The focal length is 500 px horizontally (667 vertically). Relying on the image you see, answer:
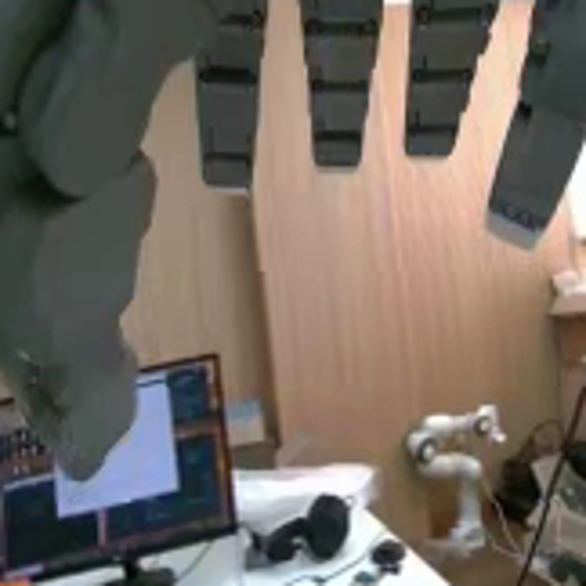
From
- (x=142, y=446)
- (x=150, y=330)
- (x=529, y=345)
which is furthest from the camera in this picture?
(x=529, y=345)

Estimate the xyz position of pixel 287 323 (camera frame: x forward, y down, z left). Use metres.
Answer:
(2.803, 0.133, 0.029)

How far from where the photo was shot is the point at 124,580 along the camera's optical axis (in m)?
1.184

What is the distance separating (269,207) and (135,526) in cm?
187.1

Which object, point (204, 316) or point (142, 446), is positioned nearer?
point (142, 446)

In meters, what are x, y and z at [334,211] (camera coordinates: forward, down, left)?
(2.915, -0.355, -0.244)

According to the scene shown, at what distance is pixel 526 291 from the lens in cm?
329.6

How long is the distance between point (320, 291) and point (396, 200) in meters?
0.660

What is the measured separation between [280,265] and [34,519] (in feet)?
6.041

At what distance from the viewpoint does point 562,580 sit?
2253mm

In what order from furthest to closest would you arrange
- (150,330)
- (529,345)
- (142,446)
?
(529,345)
(150,330)
(142,446)

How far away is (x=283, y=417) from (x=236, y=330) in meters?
0.476

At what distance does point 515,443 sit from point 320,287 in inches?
61.63

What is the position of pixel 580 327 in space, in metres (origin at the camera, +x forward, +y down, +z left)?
(3.176, 0.170, -1.890)

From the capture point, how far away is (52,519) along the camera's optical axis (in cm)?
111.9

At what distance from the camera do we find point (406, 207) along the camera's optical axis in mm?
3067

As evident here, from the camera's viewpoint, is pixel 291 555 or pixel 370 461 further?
pixel 370 461

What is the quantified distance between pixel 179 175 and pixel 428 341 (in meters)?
1.681

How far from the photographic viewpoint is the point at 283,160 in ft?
9.360

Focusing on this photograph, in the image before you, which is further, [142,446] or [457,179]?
[457,179]

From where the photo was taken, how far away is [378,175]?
3.014 metres

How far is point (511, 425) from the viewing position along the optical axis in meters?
3.211

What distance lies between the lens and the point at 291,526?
123.7cm
